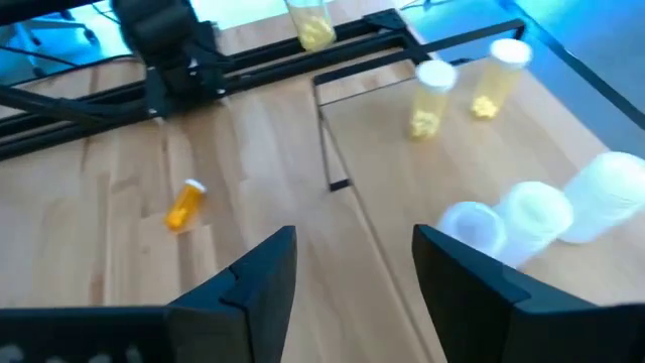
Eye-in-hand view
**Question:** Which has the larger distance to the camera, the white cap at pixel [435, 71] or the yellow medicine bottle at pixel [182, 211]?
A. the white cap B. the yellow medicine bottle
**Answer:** B. the yellow medicine bottle

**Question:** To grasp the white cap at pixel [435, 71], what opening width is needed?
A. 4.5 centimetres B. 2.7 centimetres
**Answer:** B. 2.7 centimetres

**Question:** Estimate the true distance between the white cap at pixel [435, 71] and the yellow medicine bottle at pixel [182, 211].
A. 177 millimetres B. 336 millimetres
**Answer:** B. 336 millimetres

